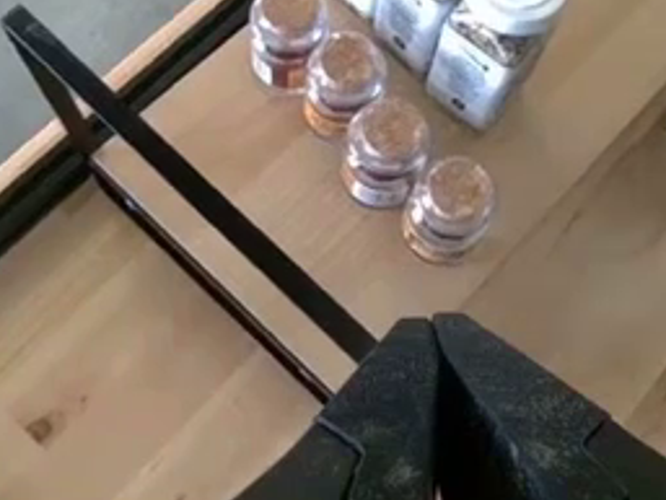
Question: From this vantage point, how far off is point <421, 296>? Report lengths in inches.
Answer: 17.0 inches

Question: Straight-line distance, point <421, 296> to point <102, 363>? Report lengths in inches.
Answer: 7.0 inches

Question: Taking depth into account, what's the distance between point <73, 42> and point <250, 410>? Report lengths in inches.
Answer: 47.6 inches

